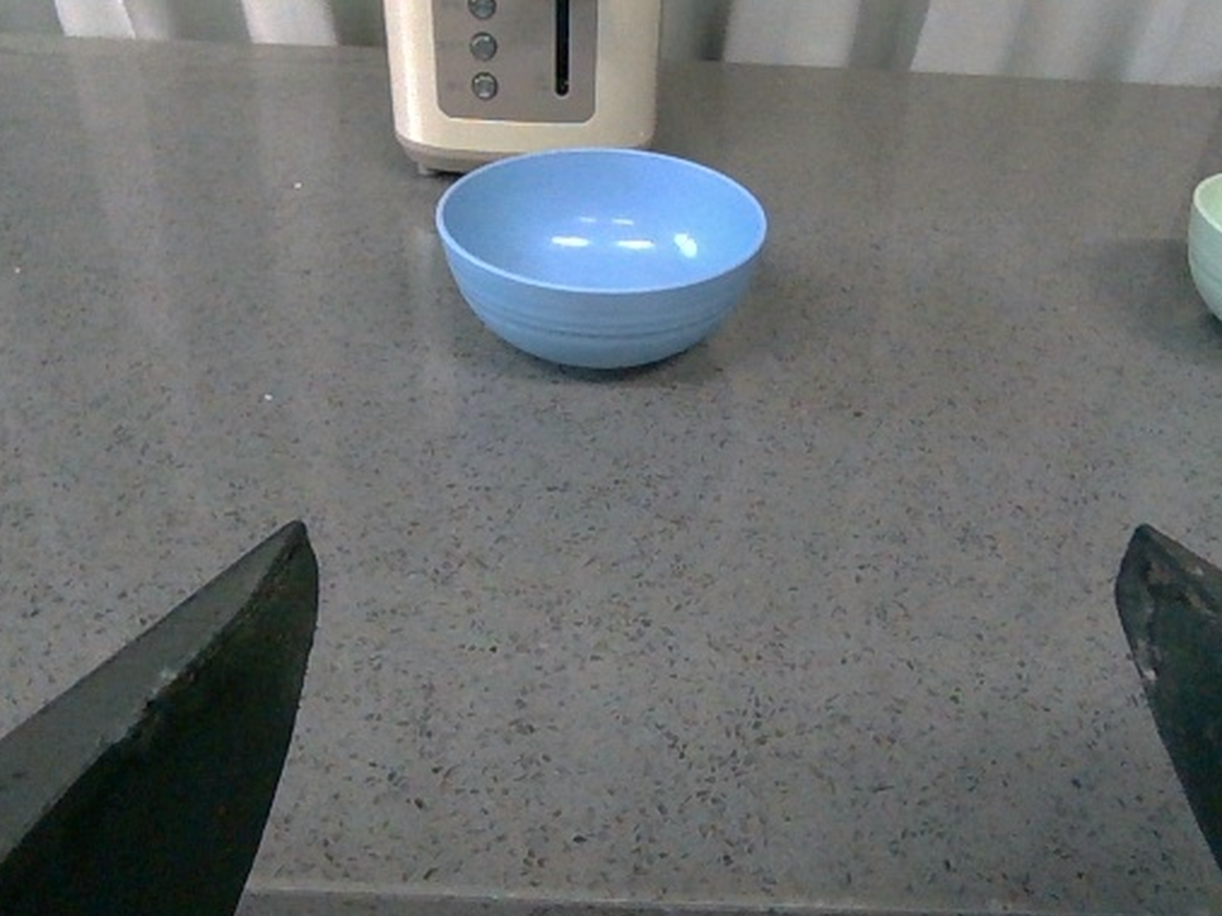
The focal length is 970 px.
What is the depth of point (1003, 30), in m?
0.771
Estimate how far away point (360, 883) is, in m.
0.214
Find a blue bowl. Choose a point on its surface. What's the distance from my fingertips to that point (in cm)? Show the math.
Where the fingertips would meet: at (702, 559), depth: about 10.2 cm
Blue bowl: at (601, 259), depth: about 45.0 cm
Forward = object depth - fingertip depth = 45.0 - 10.2 = 34.8 cm
Right of the fingertips: about -1.7 cm
Down from the fingertips: about -6.7 cm
Straight-line distance = sqrt(forward^2 + right^2 + down^2) = sqrt(34.8^2 + (-1.7)^2 + (-6.7)^2) = 35.5 cm
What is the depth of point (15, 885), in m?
0.058
